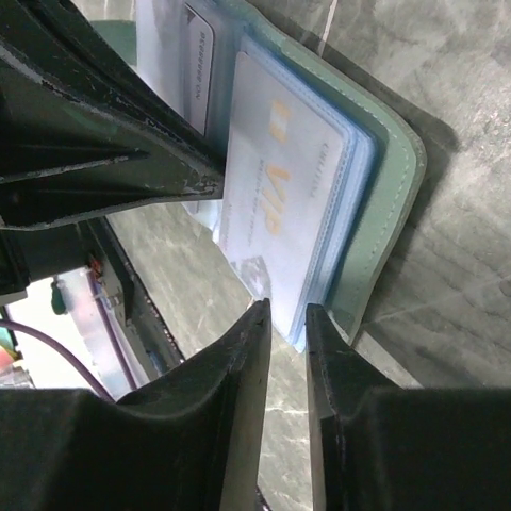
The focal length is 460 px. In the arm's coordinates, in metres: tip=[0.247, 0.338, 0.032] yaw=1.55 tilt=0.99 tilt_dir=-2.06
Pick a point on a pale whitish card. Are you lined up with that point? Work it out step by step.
Pale whitish card: at (284, 149)
Spot straight below the gripper: (332, 292)
Offset right in the picture ≈ -0.011 m
Offset up in the picture ≈ 0.049 m
Picture right, in the arm's axes = (cos(yaw), sin(yaw)) = (cos(1.55), sin(1.55)) = (0.021, 1.000)
Picture up, in the arm's axes = (-sin(yaw), cos(yaw)) = (-1.000, 0.021)
Move = offset right × picture right + offset up × picture up = -0.011 × (0.021, 1.000) + 0.049 × (-1.000, 0.021) = (-0.049, -0.010) m
Target = tip + move = (0.247, 0.338) + (-0.049, -0.010) = (0.198, 0.328) m
Distance to move = √((-0.049)² + (-0.010)²) = 0.050 m
Lined up (within 0.02 m)? 0.050 ≥ 0.02, so no
